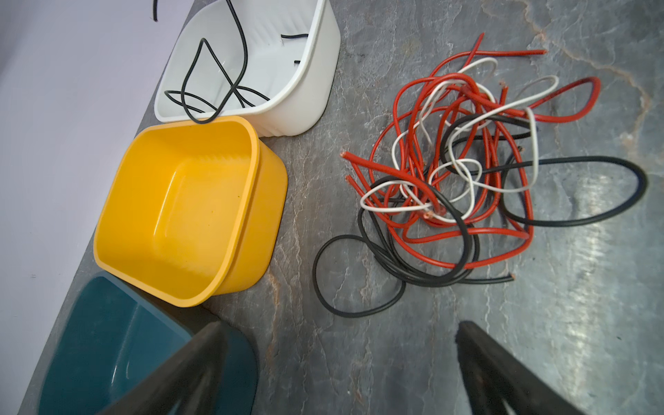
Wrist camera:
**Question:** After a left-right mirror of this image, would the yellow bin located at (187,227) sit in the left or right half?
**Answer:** right

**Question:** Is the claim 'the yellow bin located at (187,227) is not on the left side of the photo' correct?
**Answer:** no

